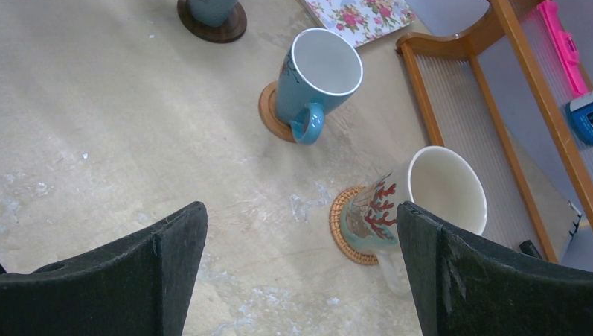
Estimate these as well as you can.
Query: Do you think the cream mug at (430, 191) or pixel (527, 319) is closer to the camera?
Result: Pretty sure it's pixel (527, 319).
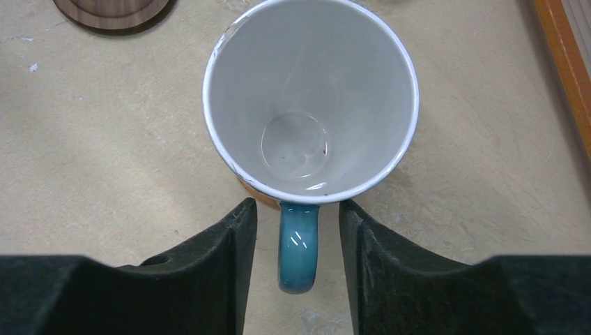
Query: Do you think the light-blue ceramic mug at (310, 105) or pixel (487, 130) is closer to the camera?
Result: Pretty sure it's the light-blue ceramic mug at (310, 105).
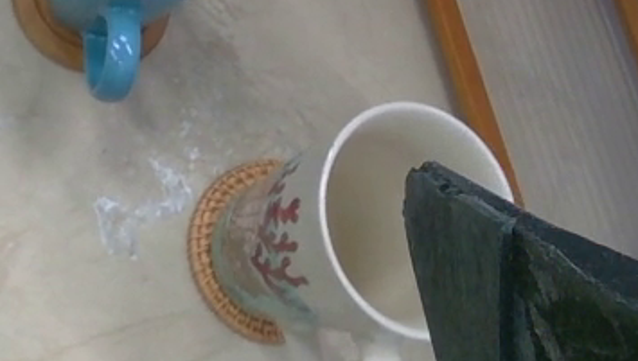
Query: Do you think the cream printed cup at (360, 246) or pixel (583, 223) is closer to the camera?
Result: Pretty sure it's the cream printed cup at (360, 246).
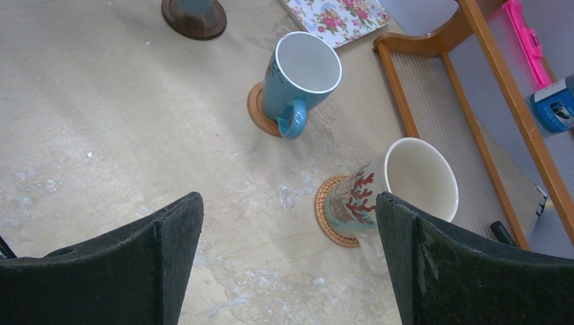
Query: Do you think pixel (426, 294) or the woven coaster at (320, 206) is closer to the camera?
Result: Pretty sure it's pixel (426, 294).
